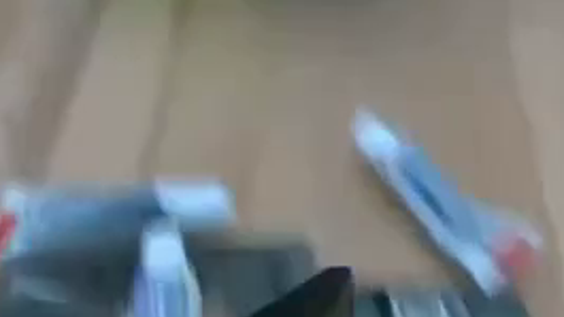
Query: Where along the depth axis is pixel (441,290), counting from the camera? Use a full sentence.
Result: Along the camera's viewing axis, pixel (441,290) is 25.2 cm out.
Query: Report the depth value at pixel (441,26). Use a full sentence.
Result: The depth of pixel (441,26) is 39.4 cm.
Query: Tell me the distance from the viewpoint to pixel (386,105). Use a full sentence.
Result: The camera sees pixel (386,105) at a depth of 35.4 cm.
